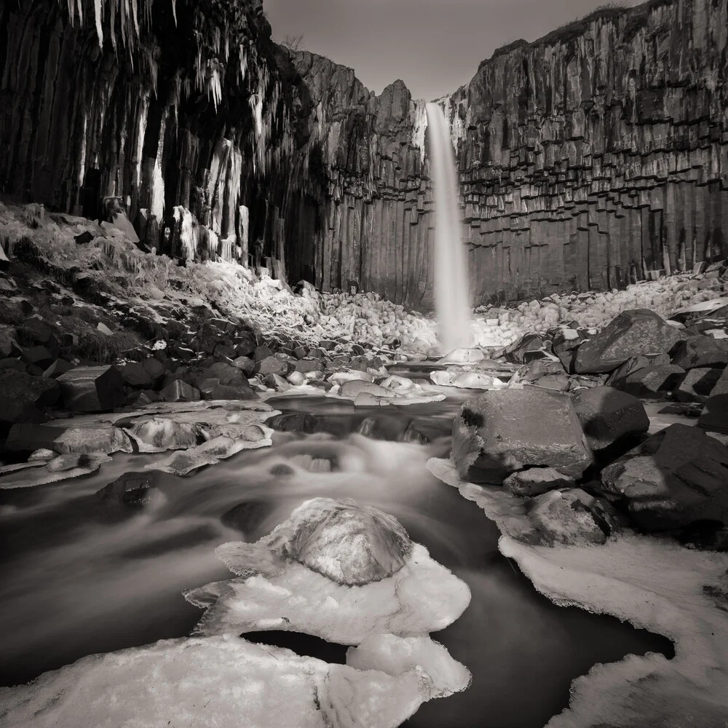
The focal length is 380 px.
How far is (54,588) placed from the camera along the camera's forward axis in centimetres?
220

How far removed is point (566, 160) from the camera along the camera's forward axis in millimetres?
19375

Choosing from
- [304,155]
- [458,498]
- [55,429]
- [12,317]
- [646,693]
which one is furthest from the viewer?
[304,155]

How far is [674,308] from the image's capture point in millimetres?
14422

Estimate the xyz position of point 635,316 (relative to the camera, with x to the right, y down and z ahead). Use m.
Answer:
(6.15, -1.08, 8.49)

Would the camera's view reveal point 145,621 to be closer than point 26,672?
No

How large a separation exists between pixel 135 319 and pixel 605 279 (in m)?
20.7

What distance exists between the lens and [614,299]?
58.0 ft

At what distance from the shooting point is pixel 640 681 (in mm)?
1515

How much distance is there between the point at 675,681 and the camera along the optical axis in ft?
4.87

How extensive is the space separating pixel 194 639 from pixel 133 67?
47.8 ft

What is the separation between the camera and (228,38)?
12984 mm

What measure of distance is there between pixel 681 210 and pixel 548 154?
6.75 meters

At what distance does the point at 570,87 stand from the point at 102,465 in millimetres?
25124

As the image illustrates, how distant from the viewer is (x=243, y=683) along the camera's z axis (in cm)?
145

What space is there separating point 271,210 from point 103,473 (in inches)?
617

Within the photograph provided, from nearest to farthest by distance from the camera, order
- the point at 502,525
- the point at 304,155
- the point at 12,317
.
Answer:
the point at 502,525 < the point at 12,317 < the point at 304,155

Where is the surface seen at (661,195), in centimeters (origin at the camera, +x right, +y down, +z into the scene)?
(1435, -813, 1812)

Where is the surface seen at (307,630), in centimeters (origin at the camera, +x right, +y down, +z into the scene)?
(-27, 127, 179)

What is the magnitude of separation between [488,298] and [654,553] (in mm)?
20514

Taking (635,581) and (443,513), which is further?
(443,513)

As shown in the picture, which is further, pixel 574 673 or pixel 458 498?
pixel 458 498

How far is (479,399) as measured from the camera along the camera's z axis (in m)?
3.94
